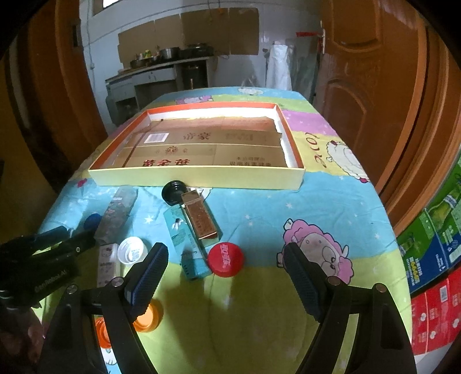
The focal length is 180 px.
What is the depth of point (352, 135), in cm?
59.1
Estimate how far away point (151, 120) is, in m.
0.372
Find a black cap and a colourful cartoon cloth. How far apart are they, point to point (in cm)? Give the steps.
Black cap: at (172, 191), depth ~ 19.4 cm
Colourful cartoon cloth: at (247, 322), depth ~ 11.3 cm
Gap in the image plane ~ 13.0 cm
Depth gap = 19.4 - 11.3 = 8.1 cm
Distance = sqrt(gap in the image plane**2 + depth gap**2) = sqrt(13.0**2 + 8.1**2) = 15.3 cm
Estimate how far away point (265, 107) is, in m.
0.335
